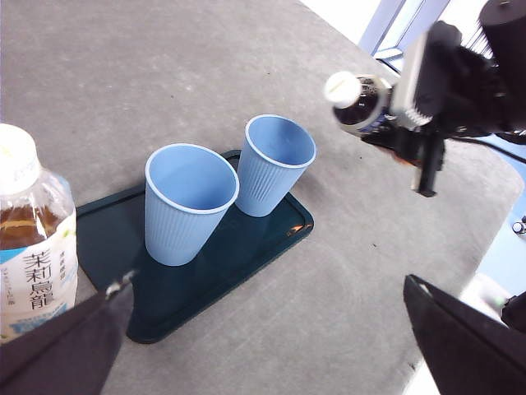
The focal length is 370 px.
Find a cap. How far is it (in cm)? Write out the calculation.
Pixel: (19, 160)
Endpoints: (20, 128), (20, 191)
Span in the image = 191 - 128 = 63 px
Actual span ≈ 2.9 cm
Depth = focal length × actual span / span in the image = 370 × 2.9 / 63 = 17.0 cm
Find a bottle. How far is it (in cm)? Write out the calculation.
Pixel: (360, 98)
Endpoints: (351, 133), (359, 74)
Span in the image = √((359 - 351)² + (133 - 74)²) = 60 px
Actual span ≈ 5.7 cm
Depth = focal length × actual span / span in the image = 370 × 5.7 / 60 = 35.1 cm
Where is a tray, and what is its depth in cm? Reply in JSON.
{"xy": [170, 295], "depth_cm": 36.7}
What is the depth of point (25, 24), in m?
0.556
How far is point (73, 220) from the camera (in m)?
0.209
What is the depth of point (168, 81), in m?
0.595
